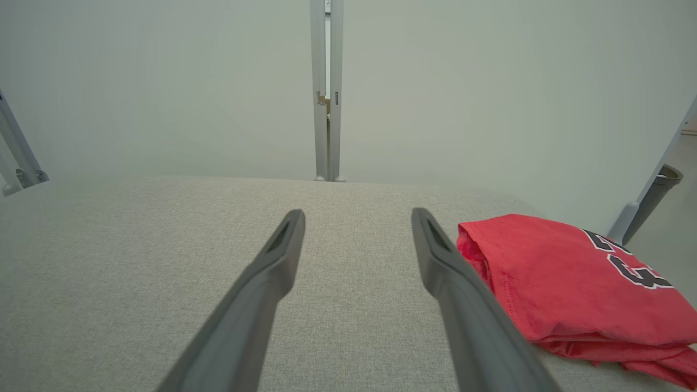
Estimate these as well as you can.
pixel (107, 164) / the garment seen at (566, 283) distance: 120.8 centimetres
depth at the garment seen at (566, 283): 25.5 centimetres
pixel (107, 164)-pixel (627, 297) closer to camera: pixel (627, 297)
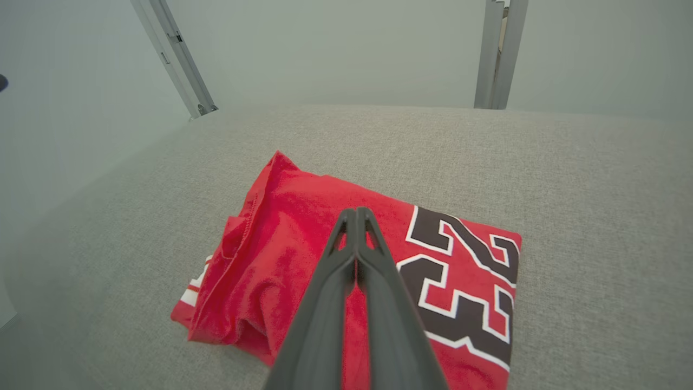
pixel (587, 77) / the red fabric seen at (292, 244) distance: 70.2 centimetres
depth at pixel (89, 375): 20.8 centimetres
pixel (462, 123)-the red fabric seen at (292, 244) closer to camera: the red fabric seen at (292, 244)
